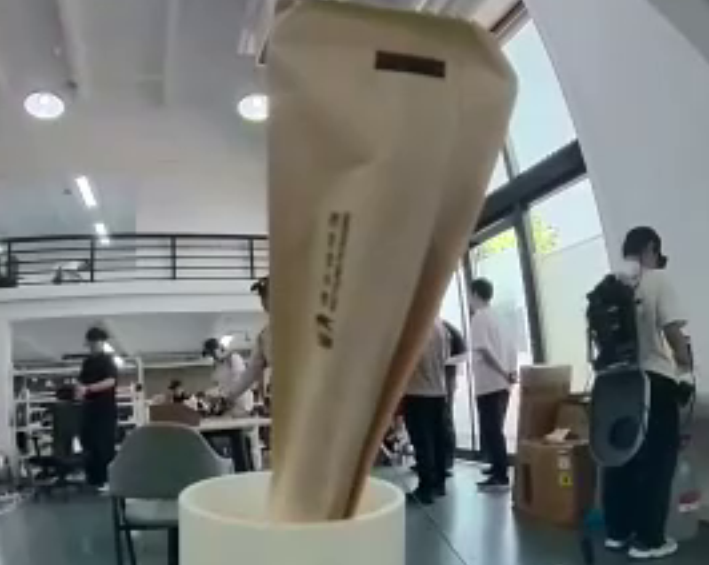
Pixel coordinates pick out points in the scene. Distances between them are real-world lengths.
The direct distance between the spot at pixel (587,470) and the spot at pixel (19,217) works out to 8.62 meters.
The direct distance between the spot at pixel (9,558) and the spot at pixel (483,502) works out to 3.24 meters.
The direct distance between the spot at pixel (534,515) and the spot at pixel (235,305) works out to 5.17 meters.
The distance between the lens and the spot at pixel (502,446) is 3.11 meters.
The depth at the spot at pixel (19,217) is 5.95 meters.
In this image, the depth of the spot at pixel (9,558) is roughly 1.43 meters.
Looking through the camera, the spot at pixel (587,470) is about 2.08 meters away.
